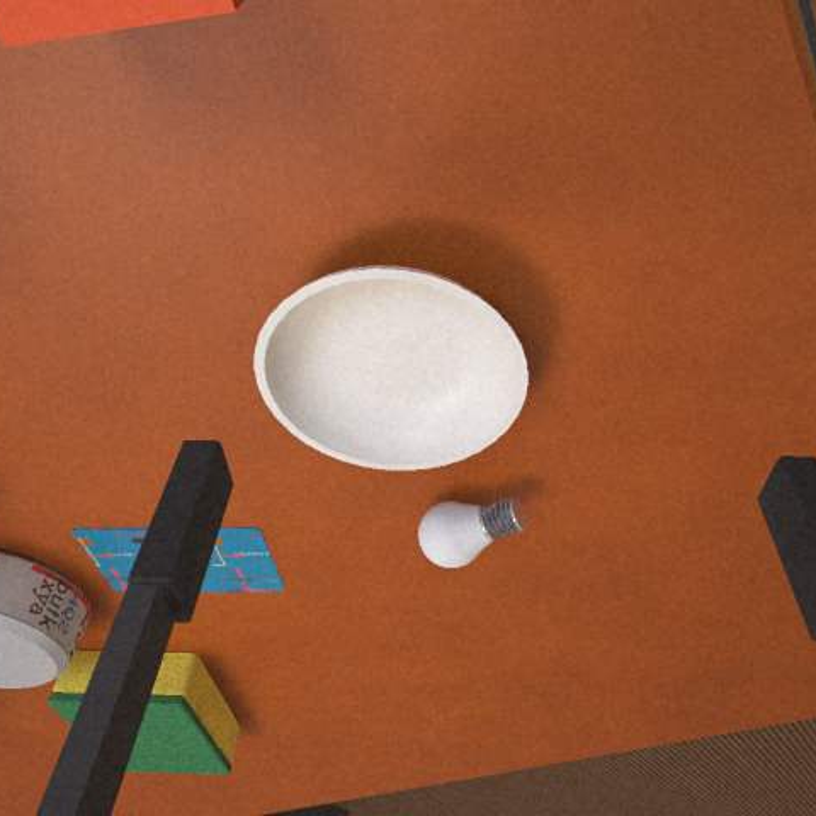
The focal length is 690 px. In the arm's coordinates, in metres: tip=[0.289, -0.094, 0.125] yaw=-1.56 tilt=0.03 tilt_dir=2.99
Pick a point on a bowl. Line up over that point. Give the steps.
Bowl: at (391, 368)
Spot straight below the gripper: (488, 243)
Error right in the picture ≈ -0.029 m
Error up in the picture ≈ -0.046 m
Picture right, in the arm's axes = (cos(yaw), sin(yaw)) = (cos(-1.56), sin(-1.56)) = (0.011, -1.000)
Picture up, in the arm's axes = (-sin(yaw), cos(yaw)) = (1.000, 0.011)
Move = error right · picture right + error up · picture up = -0.029 · (0.011, -1.000) + (-0.046) · (1.000, 0.011) = (-0.046, 0.028) m
Target = tip + move = (0.289, -0.094) + (-0.046, 0.028) = (0.243, -0.066) m
Distance to move = √((-0.046)² + 0.028²) = 0.054 m
Lined up before the move (within 0.02 m)? 0.054 ≥ 0.02, so no
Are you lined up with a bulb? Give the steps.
Bulb: at (466, 529)
Spot straight below the gripper: (488, 243)
Error right in the picture ≈ -0.002 m
Error up in the picture ≈ -0.115 m
Picture right, in the arm's axes = (cos(yaw), sin(yaw)) = (cos(-1.56), sin(-1.56)) = (0.011, -1.000)
Picture up, in the arm's axes = (-sin(yaw), cos(yaw)) = (1.000, 0.011)
Move = error right · picture right + error up · picture up = -0.002 · (0.011, -1.000) + (-0.115) · (1.000, 0.011) = (-0.115, 0.001) m
Target = tip + move = (0.289, -0.094) + (-0.115, 0.001) = (0.174, -0.093) m
Distance to move = √((-0.115)² + 0.001²) = 0.115 m
Lined up (within 0.02 m)? 0.115 ≥ 0.02, so no
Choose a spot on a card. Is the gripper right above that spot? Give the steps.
Card: at (226, 570)
Spot straight below the gripper: (488, 243)
Error right in the picture ≈ -0.114 m
Error up in the picture ≈ -0.180 m
Picture right, in the arm's axes = (cos(yaw), sin(yaw)) = (cos(-1.56), sin(-1.56)) = (0.011, -1.000)
Picture up, in the arm's axes = (-sin(yaw), cos(yaw)) = (1.000, 0.011)
Move = error right · picture right + error up · picture up = -0.114 · (0.011, -1.000) + (-0.180) · (1.000, 0.011) = (-0.181, 0.112) m
Target = tip + move = (0.289, -0.094) + (-0.181, 0.112) = (0.108, 0.018) m
Distance to move = √((-0.181)² + 0.112²) = 0.213 m
Lined up (within 0.02 m)? 0.213 ≥ 0.02, so no
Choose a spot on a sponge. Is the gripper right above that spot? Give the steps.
Sponge: at (172, 719)
Spot straight below the gripper: (488, 243)
Error right in the picture ≈ -0.160 m
Error up in the picture ≈ -0.288 m
Picture right, in the arm's axes = (cos(yaw), sin(yaw)) = (cos(-1.56), sin(-1.56)) = (0.011, -1.000)
Picture up, in the arm's axes = (-sin(yaw), cos(yaw)) = (1.000, 0.011)
Move = error right · picture right + error up · picture up = -0.160 · (0.011, -1.000) + (-0.288) · (1.000, 0.011) = (-0.290, 0.157) m
Target = tip + move = (0.289, -0.094) + (-0.290, 0.157) = (-0.001, 0.063) m
Distance to move = √((-0.290)² + 0.157²) = 0.330 m
Lined up (within 0.02 m)? 0.330 ≥ 0.02, so no
